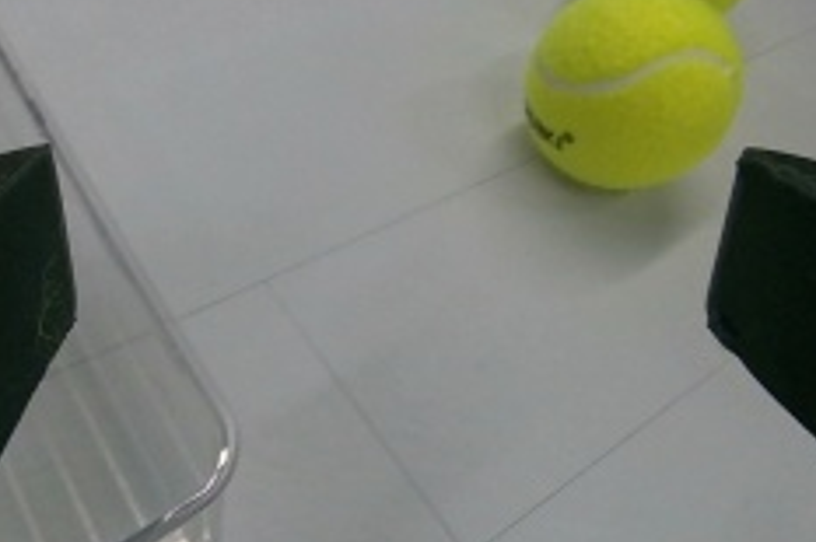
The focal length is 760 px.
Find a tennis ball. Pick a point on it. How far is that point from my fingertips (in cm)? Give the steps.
Where the fingertips would meet: at (376, 219), depth ≈ 10.8 cm
Tennis ball: at (635, 68), depth ≈ 21.8 cm
Forward = object depth − fingertip depth = 21.8 − 10.8 = 11.0 cm
Right of the fingertips ≈ 7.9 cm
Down from the fingertips ≈ -4.8 cm
Total distance = √(forward² + right² + down²) = √(11.0² + 7.9² + (-4.8)²) = 14.4 cm
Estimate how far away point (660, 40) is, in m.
0.218
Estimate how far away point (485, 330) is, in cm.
21.7
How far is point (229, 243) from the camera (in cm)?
22.3
